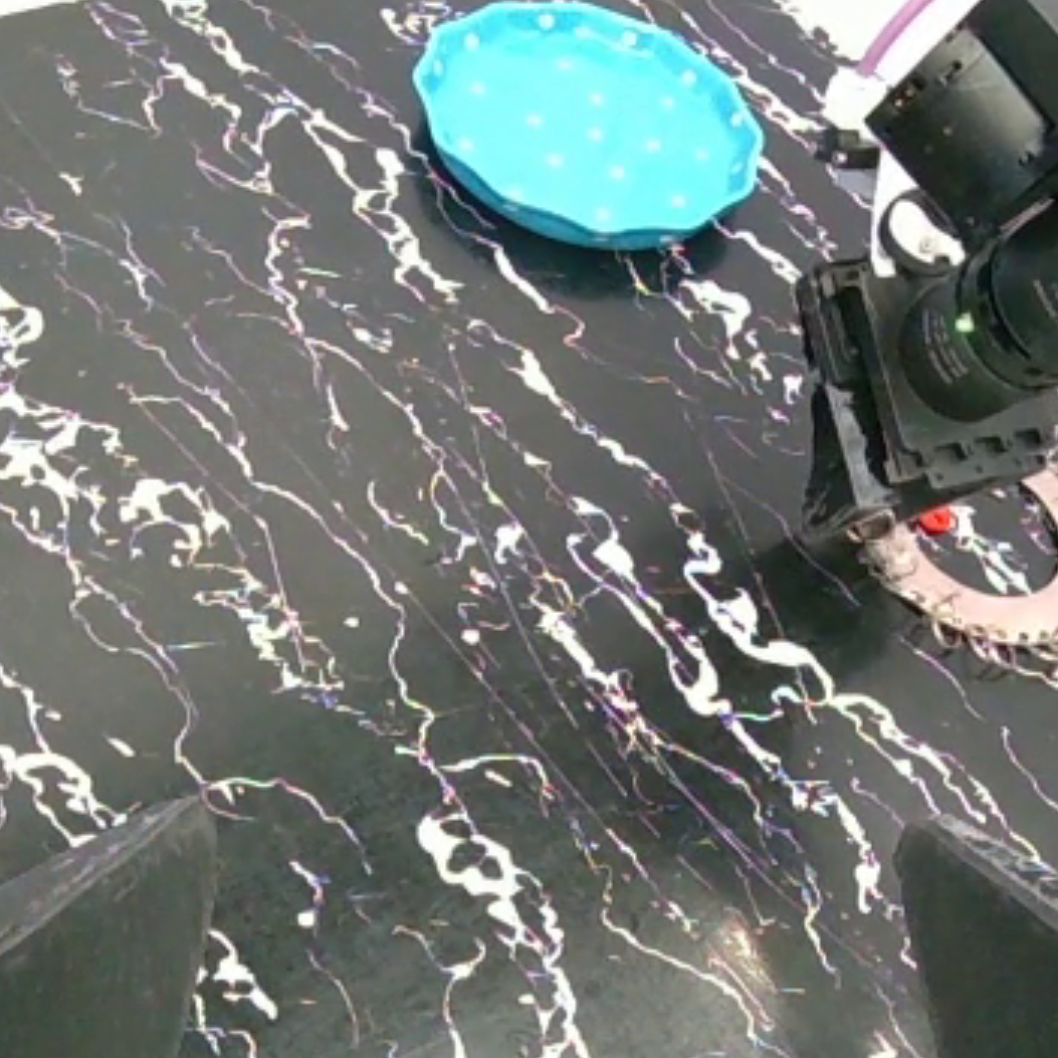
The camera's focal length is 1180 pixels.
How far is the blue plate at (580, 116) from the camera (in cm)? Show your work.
Real size: about 19.5 cm
Opposite edges: (416, 69), (754, 182)
Size in the image = sqrt((754 - 416)^2 + (182 - 69)^2) = 356 px
Distance from the camera = focal length * real size / size in the image = 1180 * 19.5 / 356 = 64.6 cm
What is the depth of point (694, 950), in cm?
44.1
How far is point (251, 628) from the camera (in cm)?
46.8
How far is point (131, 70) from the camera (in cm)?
61.5
